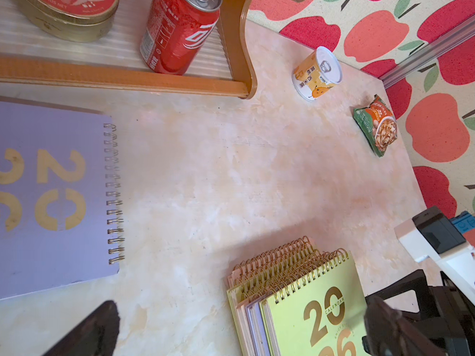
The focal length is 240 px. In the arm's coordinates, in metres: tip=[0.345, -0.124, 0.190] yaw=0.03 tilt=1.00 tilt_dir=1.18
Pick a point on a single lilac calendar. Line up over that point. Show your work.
Single lilac calendar: pixel (4, 193)
Going straight down, the gripper lands at: (139, 295)
Error right in the image ≈ -0.117 m
Error up in the image ≈ 0.073 m
Image right, in the arm's axes = (cos(yaw), sin(yaw)) = (cos(0.03), sin(0.03)) = (1.000, 0.030)
Image up, in the arm's axes = (-sin(yaw), cos(yaw)) = (-0.030, 1.000)
Move = error right × image right + error up × image up = -0.117 × (1.000, 0.030) + 0.073 × (-0.030, 1.000) = (-0.119, 0.069) m
New position = tip + move = (0.345, -0.124) + (-0.119, 0.069) = (0.226, -0.055) m
Distance to move = √((-0.119)² + 0.069²) = 0.138 m
Lined up already (within 0.02 m)? 0.138 ≥ 0.02, so no
